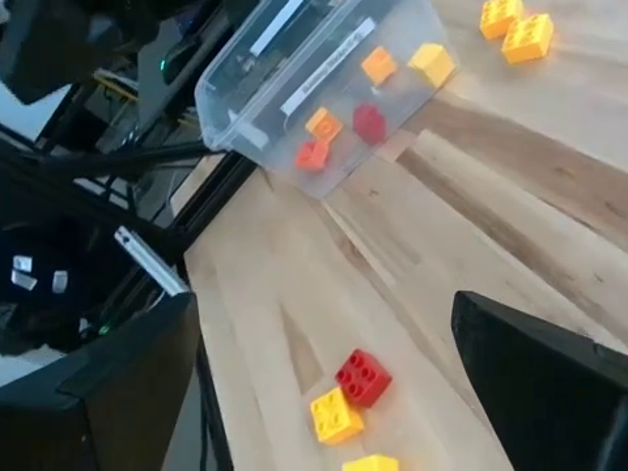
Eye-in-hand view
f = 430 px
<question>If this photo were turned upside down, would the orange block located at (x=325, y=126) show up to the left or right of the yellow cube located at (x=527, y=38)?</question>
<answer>right</answer>
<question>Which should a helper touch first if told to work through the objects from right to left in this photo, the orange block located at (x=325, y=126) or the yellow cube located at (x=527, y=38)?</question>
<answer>the yellow cube</answer>
